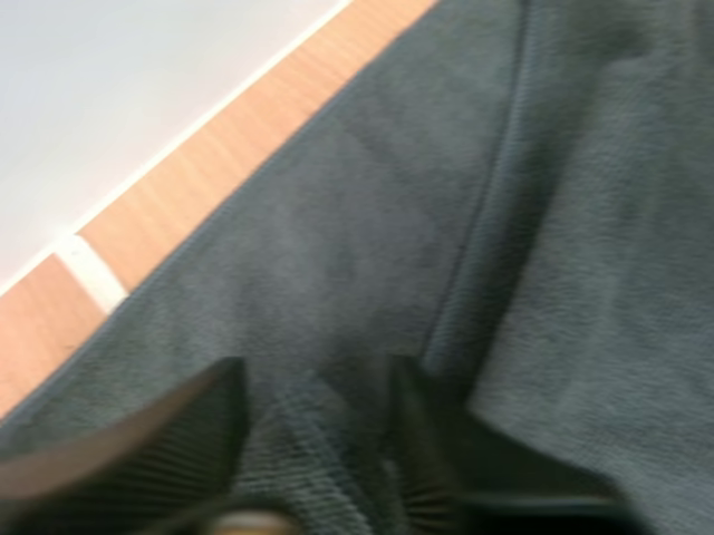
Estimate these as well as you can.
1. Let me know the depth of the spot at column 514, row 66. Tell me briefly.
Estimated at 0.176 meters.
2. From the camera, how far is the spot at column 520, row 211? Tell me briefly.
Around 0.164 meters.
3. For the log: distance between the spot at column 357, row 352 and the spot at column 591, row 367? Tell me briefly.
roughly 0.082 meters
